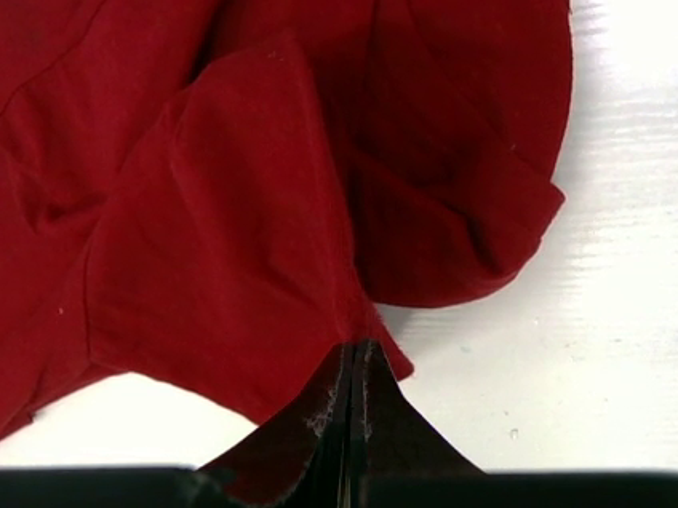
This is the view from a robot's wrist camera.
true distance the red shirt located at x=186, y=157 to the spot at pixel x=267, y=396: 11 centimetres.
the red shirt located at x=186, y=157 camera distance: 21 centimetres.
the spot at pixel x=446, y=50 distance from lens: 22 centimetres.
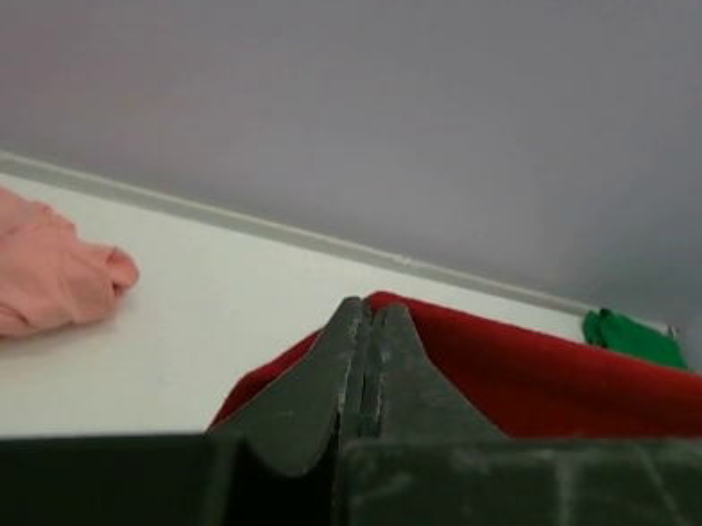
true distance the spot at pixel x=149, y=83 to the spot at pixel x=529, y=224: 55 centimetres.
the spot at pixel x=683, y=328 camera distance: 121 centimetres.
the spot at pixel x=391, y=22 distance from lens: 76 centimetres.
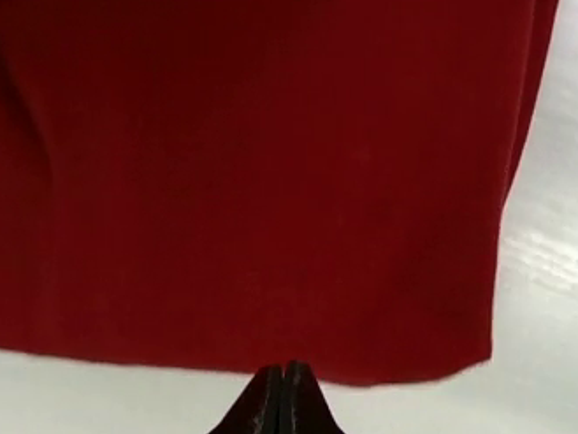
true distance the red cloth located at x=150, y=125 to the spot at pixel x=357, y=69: 5 centimetres.
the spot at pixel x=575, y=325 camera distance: 23 centimetres.
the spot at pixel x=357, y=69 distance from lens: 17 centimetres.
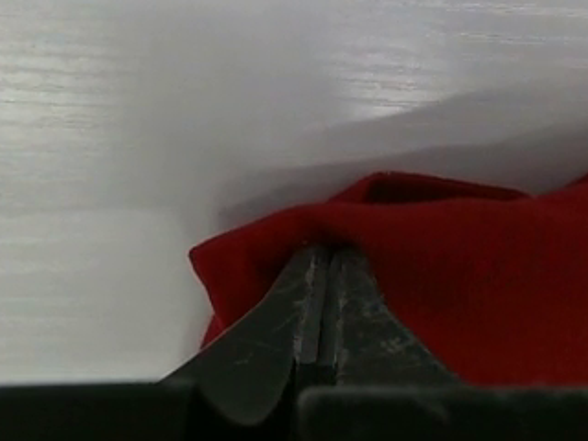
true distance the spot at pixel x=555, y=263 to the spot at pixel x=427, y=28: 5 centimetres.
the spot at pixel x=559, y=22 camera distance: 14 centimetres.
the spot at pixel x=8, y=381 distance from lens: 18 centimetres.
